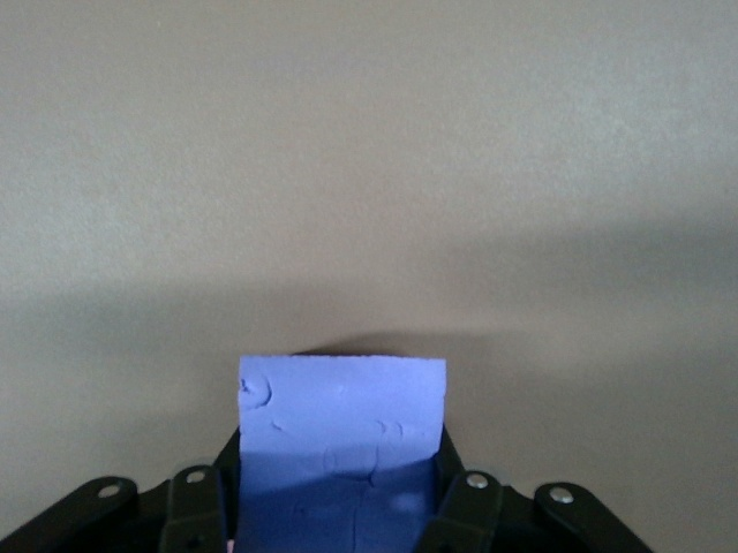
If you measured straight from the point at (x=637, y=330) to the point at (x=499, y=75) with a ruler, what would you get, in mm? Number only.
113
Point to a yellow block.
not in frame
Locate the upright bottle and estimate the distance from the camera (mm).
not in frame
